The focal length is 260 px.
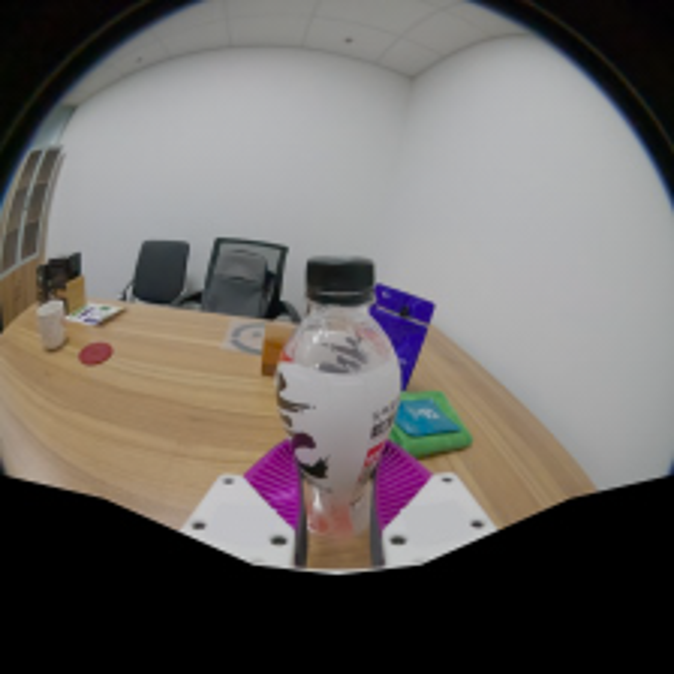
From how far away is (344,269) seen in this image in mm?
90

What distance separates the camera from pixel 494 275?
2.539ft

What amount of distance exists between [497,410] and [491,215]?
2.314 feet

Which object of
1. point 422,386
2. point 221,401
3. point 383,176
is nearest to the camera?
point 221,401

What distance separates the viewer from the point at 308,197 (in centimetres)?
156.5

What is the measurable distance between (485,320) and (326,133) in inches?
61.71

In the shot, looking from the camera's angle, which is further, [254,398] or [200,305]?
[200,305]

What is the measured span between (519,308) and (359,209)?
1.33 meters

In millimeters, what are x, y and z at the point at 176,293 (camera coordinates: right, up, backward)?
(-958, 254, -1337)

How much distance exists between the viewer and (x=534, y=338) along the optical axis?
1.980 ft

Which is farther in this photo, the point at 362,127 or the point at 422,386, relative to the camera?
the point at 362,127

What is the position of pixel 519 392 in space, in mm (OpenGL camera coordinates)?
(539, -168, -631)

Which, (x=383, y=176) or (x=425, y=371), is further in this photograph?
(x=383, y=176)

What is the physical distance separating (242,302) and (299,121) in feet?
4.33

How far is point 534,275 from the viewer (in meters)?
0.61

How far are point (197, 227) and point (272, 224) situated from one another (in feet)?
1.74

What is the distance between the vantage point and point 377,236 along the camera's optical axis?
1.75 meters

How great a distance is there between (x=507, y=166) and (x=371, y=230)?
1144 millimetres

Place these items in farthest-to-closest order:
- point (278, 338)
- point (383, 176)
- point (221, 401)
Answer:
1. point (383, 176)
2. point (278, 338)
3. point (221, 401)

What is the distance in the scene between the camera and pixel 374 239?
69.31 inches

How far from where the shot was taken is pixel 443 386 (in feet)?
1.88

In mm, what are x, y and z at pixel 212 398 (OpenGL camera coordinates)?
(-196, -98, -372)

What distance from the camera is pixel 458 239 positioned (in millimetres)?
963
